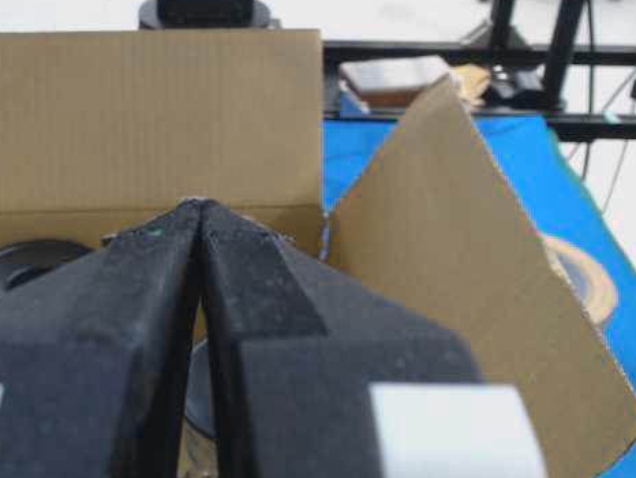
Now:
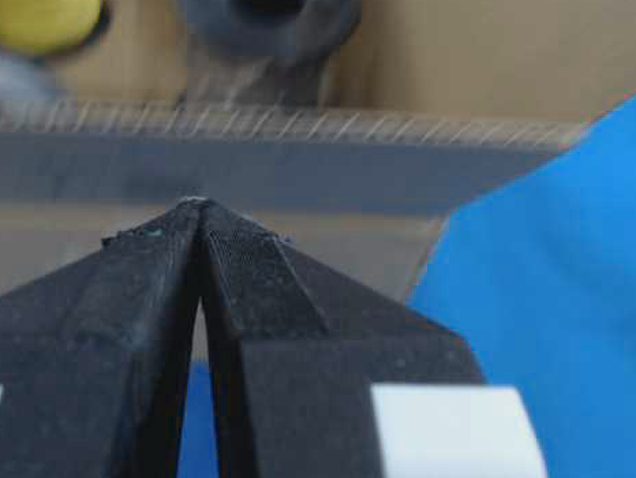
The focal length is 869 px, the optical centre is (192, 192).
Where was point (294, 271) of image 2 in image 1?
on the gripper
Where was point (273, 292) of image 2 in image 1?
on the gripper
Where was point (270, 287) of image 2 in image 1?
on the gripper
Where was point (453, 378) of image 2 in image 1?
on the gripper
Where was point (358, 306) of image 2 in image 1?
on the gripper
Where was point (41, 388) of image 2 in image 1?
on the gripper
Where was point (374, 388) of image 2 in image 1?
on the gripper
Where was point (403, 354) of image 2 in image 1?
on the gripper
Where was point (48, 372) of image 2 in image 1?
on the gripper
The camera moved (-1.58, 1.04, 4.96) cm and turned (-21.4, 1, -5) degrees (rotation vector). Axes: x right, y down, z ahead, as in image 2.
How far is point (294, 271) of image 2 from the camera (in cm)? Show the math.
Same point in image 1: it moves with the camera, so can't triangulate
Depth ~ 10.7 cm
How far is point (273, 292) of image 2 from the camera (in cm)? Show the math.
Same point in image 1: it moves with the camera, so can't triangulate
Depth ~ 9.8 cm
